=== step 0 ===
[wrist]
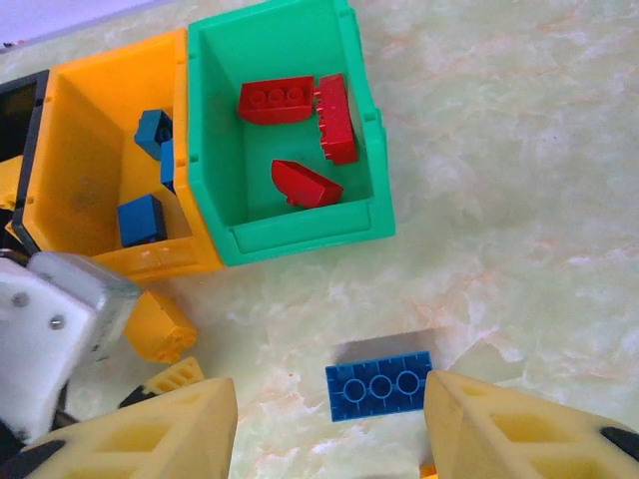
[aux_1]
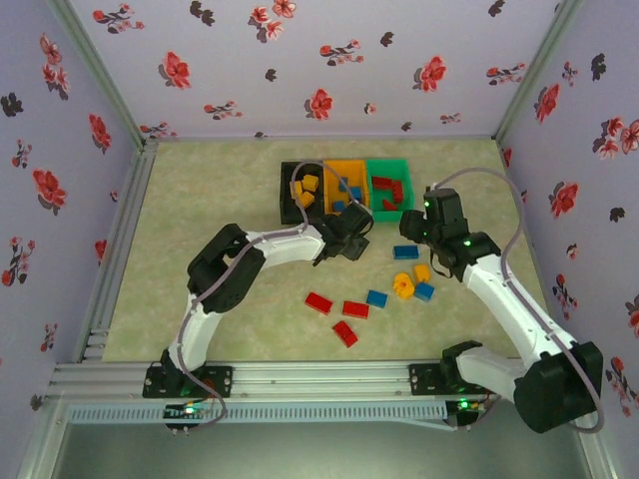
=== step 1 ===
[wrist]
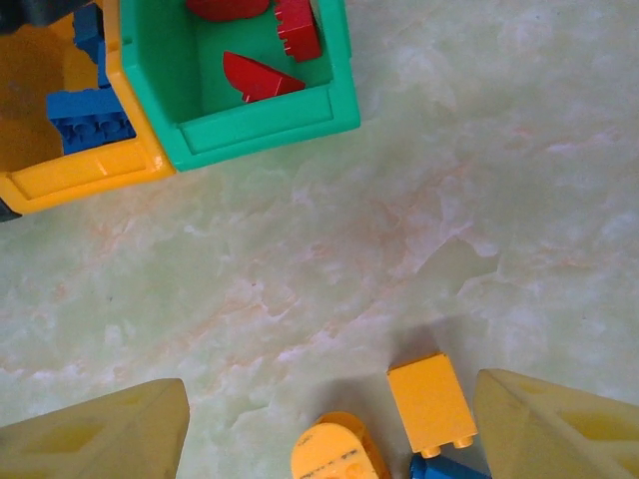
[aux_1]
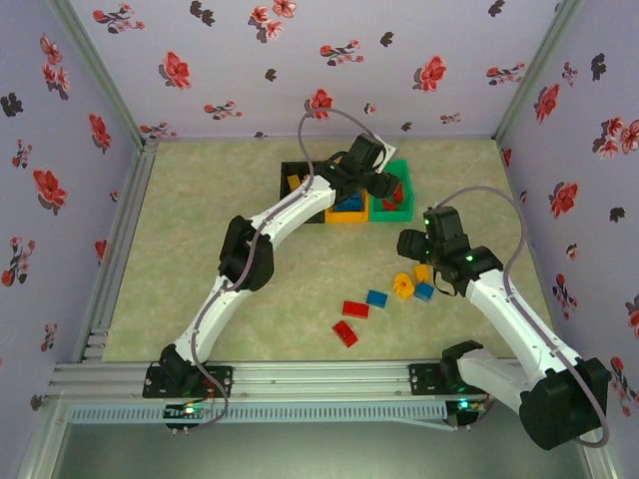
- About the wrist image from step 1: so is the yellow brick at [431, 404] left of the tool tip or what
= no
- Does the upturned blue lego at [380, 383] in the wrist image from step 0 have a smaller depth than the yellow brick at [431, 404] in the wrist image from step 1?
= no
